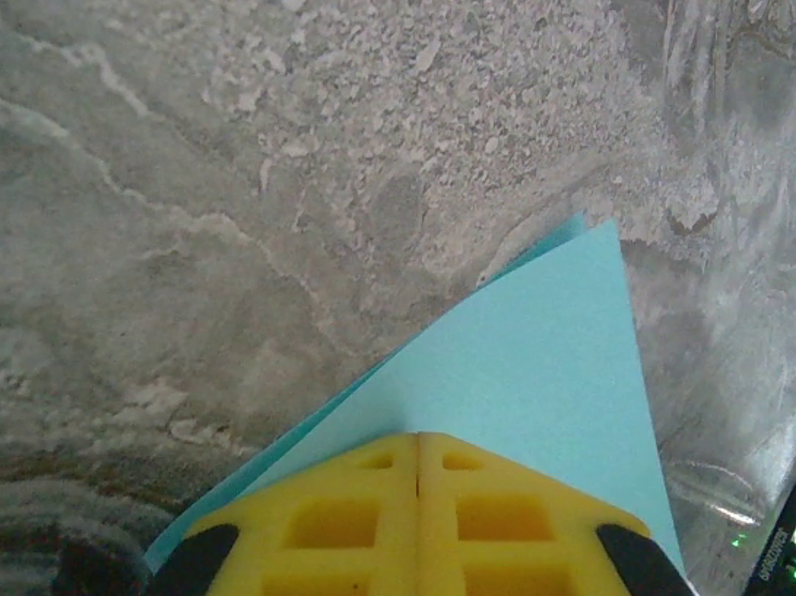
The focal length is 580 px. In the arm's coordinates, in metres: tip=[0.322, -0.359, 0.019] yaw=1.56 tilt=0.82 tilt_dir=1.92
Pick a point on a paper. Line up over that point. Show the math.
Paper: pixel (545, 354)
Going straight down, the gripper lands at: (401, 460)
Offset right in the image ≈ 0.043 m
Offset up in the image ≈ 0.007 m
Image right, in the arm's axes = (cos(yaw), sin(yaw)) = (cos(1.56), sin(1.56)) = (0.011, 1.000)
Image up, in the arm's axes = (-sin(yaw), cos(yaw)) = (-1.000, 0.011)
Move = offset right · image right + offset up · image up = 0.043 · (0.011, 1.000) + 0.007 · (-1.000, 0.011) = (-0.007, 0.043) m
Goal = tip + move = (0.322, -0.359) + (-0.007, 0.043) = (0.315, -0.316) m
Distance to move = √((-0.007)² + 0.043²) = 0.044 m
Lined up before the move (within 0.02 m)? 0.044 ≥ 0.02, so no
